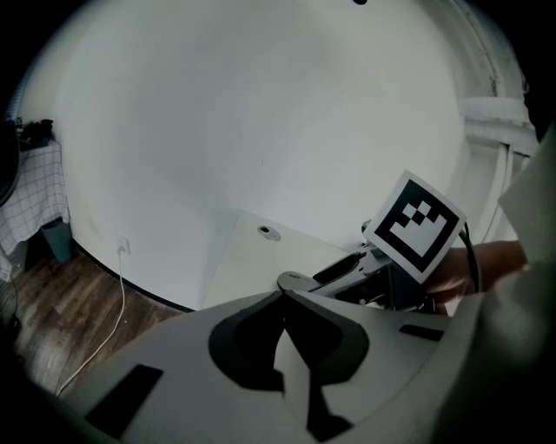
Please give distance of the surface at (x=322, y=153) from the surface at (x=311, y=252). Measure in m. 0.291 m
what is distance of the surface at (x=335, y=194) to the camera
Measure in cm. 41.3 cm
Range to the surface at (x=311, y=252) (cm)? 35.5 cm
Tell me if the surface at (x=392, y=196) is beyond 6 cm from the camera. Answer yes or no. yes
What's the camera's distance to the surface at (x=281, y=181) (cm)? 37.7 cm
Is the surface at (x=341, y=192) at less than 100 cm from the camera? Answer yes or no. yes
